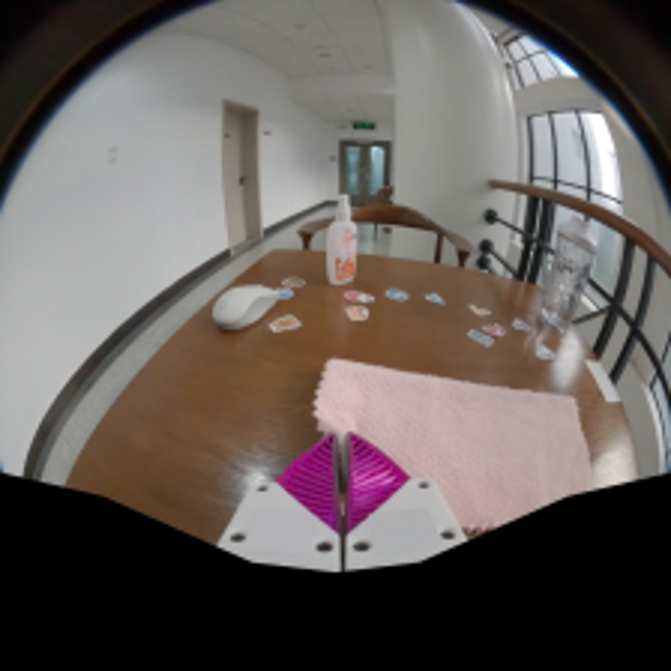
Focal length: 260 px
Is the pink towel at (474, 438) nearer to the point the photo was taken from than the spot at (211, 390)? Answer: Yes.
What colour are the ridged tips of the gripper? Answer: They are bright magenta.
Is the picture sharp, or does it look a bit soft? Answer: It looks a bit soft, with fine details such as the small stickers blurred.
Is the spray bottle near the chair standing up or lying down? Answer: It is standing upright on the table.
